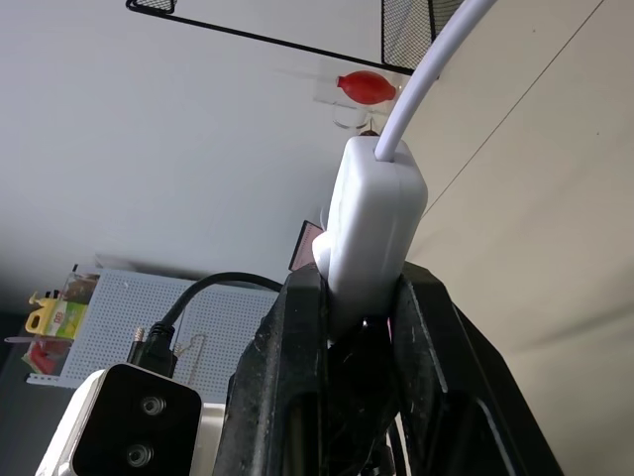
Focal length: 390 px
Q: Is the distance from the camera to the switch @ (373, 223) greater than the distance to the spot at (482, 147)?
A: no
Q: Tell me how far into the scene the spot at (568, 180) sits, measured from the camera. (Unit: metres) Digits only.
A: 0.218
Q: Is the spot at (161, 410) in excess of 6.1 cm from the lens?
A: yes
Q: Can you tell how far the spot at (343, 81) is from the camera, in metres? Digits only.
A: 0.569
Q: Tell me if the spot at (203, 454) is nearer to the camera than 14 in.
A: yes
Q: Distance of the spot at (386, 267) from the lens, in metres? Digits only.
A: 0.075
